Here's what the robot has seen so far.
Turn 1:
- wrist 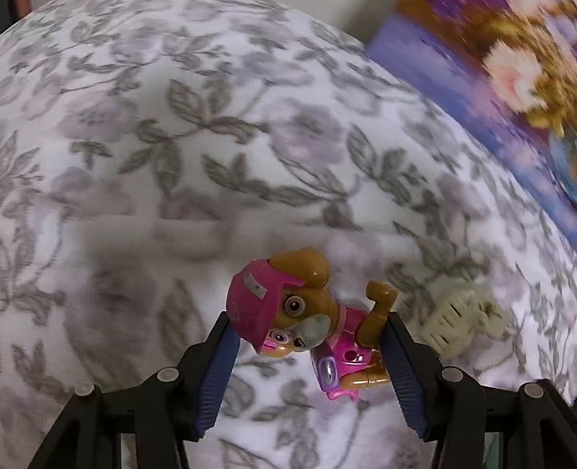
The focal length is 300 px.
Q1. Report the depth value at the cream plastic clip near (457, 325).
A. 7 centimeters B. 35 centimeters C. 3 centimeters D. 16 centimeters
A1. D

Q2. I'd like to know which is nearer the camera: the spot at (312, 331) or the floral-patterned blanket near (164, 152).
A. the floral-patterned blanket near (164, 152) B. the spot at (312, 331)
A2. B

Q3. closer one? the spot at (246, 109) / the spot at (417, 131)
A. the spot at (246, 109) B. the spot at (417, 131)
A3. A

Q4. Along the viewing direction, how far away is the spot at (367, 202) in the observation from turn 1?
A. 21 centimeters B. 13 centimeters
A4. A

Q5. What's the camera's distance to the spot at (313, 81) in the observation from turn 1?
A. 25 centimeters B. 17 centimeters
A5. A

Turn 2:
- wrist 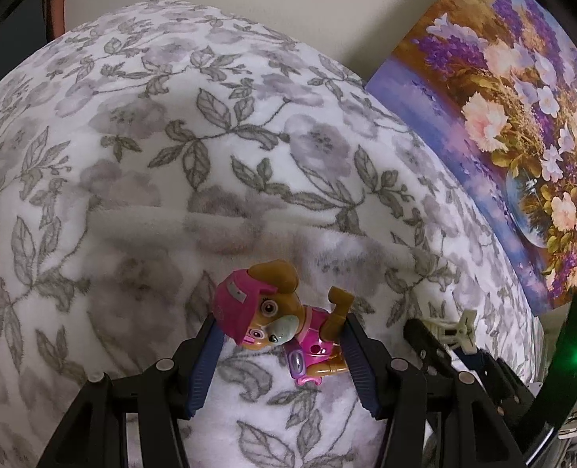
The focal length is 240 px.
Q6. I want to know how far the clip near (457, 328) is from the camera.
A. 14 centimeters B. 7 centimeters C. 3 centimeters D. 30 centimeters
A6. A

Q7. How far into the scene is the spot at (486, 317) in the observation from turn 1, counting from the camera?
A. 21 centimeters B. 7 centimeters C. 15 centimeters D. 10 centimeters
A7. C

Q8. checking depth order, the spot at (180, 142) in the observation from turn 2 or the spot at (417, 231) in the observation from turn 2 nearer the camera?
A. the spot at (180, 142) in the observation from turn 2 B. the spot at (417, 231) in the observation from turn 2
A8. A

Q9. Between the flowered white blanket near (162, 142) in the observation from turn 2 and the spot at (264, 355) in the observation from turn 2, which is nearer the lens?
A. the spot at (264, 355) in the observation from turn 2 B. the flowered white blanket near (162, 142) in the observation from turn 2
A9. A

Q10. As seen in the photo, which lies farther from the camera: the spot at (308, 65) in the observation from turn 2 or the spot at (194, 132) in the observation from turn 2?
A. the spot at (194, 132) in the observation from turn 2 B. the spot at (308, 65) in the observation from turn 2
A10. B

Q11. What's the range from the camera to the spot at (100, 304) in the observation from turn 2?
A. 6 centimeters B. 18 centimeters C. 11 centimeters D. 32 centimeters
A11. C

